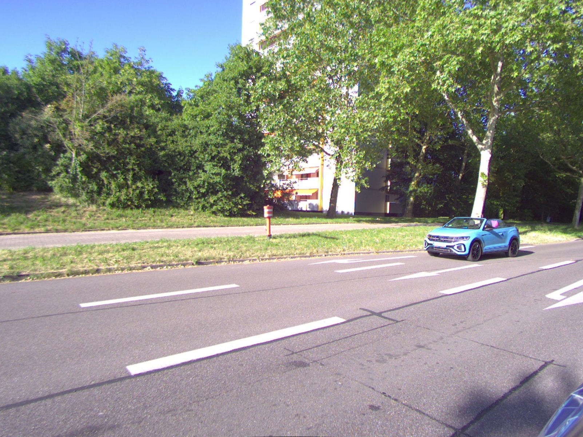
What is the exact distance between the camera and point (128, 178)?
61.2 feet

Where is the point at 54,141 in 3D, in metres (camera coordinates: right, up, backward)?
(-11.93, 3.71, -18.16)

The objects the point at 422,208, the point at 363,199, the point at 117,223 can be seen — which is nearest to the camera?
the point at 117,223

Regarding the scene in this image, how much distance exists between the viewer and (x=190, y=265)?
32.4 ft

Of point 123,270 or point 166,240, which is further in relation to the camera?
point 166,240

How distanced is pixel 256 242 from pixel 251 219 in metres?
7.59

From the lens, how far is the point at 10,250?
9.56m

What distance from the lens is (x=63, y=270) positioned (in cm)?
828

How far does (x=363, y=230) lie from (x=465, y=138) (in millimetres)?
26750

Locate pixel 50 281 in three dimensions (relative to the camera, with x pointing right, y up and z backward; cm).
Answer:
(-507, -127, -762)

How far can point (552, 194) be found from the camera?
47.2 m

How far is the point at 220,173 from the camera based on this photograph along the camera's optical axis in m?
20.2

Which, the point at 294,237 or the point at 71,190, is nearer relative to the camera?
the point at 294,237

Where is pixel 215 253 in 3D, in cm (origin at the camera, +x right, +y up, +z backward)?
(-229, -100, -1089)

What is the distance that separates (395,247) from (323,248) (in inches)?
138

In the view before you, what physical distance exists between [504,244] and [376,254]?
4.63 metres

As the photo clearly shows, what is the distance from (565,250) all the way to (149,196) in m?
19.7

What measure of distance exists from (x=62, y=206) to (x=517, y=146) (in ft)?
176

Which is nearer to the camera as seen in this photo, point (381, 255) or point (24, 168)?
point (381, 255)

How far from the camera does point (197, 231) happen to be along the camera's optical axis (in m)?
15.6

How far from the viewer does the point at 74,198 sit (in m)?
17.1

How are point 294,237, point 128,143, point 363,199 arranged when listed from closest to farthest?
point 294,237 < point 128,143 < point 363,199

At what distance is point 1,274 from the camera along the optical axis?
762 cm
